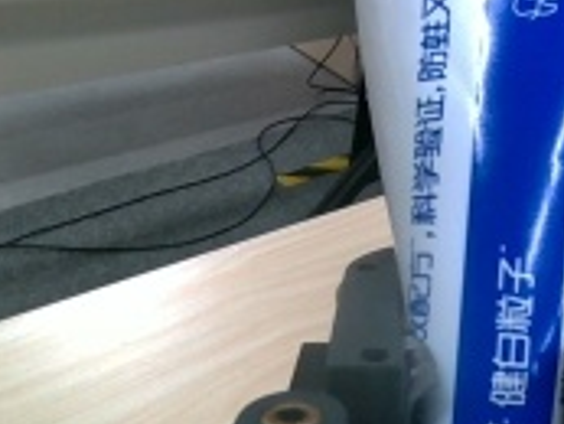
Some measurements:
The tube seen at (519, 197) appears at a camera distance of 0.08 m.
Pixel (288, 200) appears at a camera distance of 1.82 m.
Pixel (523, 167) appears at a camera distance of 0.08 m.
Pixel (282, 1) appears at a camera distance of 1.85 m.
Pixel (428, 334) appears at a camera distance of 0.08 m.
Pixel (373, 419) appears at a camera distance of 0.07 m.
